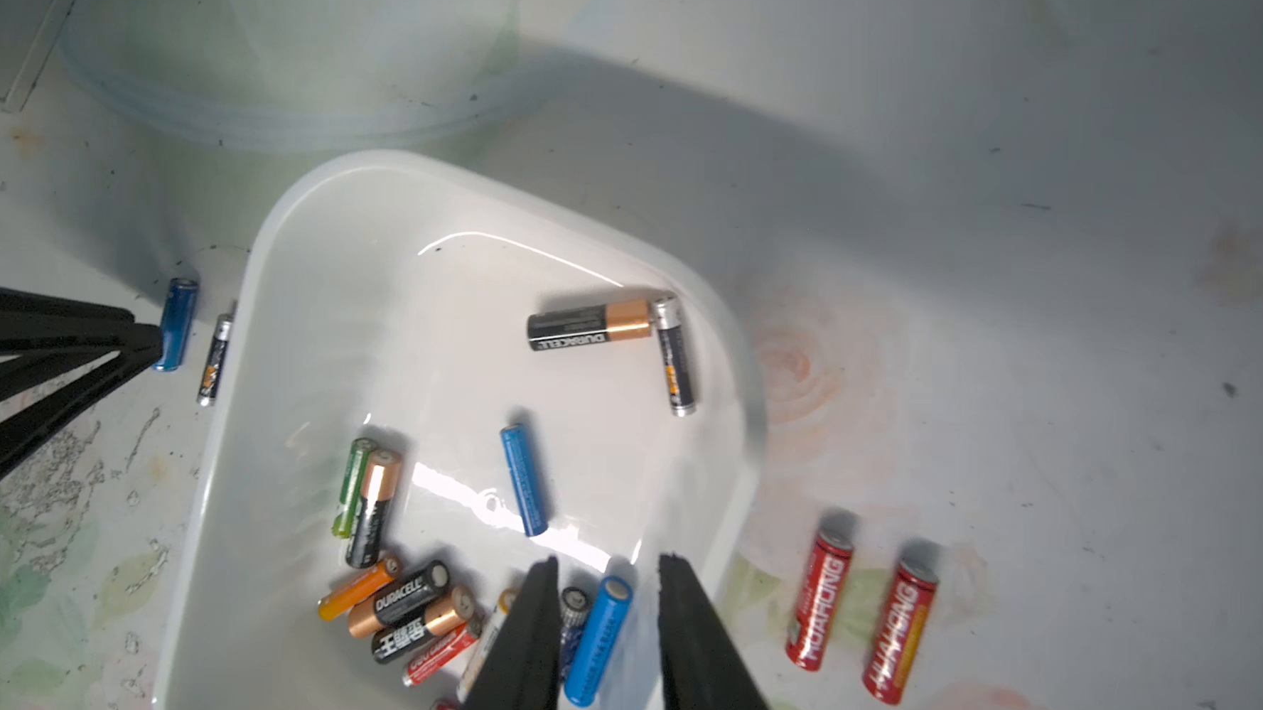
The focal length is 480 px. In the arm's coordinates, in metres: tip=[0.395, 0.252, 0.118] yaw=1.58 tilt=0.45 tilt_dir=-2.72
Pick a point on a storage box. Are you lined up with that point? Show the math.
Storage box: at (276, 337)
Spot straight below the gripper: (643, 416)
Gap right in the image ≈ -0.121 m
Gap up in the image ≈ 0.034 m
Image right, in the arm's axes = (cos(yaw), sin(yaw)) = (cos(1.58), sin(1.58)) = (-0.009, 1.000)
Image up, in the arm's axes = (-sin(yaw), cos(yaw)) = (-1.000, -0.009)
Move = gap right * image right + gap up * image up = -0.121 * (-0.009, 1.000) + 0.034 * (-1.000, -0.009) = (-0.033, -0.121) m
Target = tip + move = (0.395, 0.252) + (-0.033, -0.121) = (0.362, 0.131) m
Distance to move = sqrt((-0.033)^2 + (-0.121)^2) = 0.125 m
Lined up (within 0.02 m)? 0.125 >= 0.02, so no
